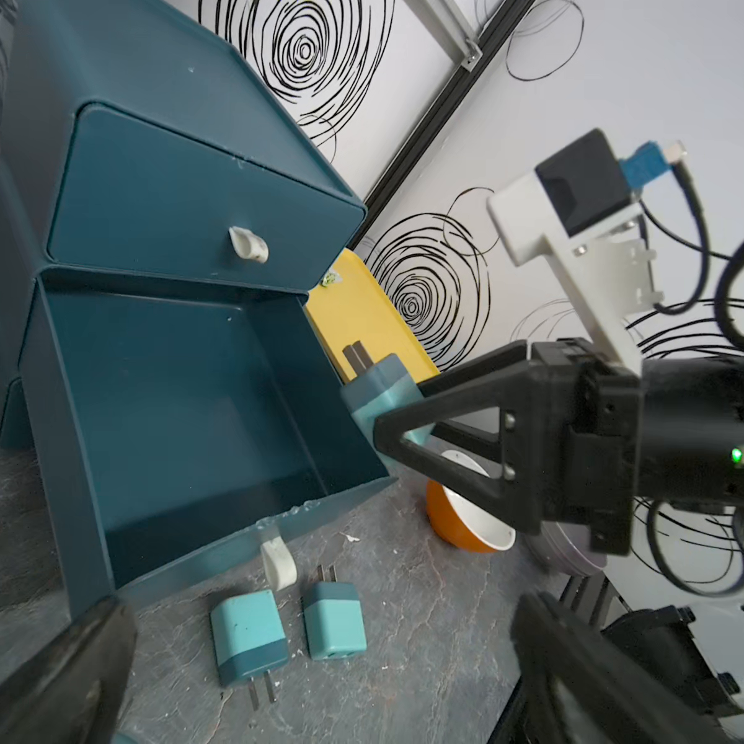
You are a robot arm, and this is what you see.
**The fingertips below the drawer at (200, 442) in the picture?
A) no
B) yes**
B)

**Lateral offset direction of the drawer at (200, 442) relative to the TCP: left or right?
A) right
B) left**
B)

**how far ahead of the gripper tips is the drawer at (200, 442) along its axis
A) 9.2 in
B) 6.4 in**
B)

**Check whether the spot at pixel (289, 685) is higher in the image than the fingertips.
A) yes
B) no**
B)

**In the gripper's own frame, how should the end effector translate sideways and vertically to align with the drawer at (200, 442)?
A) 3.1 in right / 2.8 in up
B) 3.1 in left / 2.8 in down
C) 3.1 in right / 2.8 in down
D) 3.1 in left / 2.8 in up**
B)

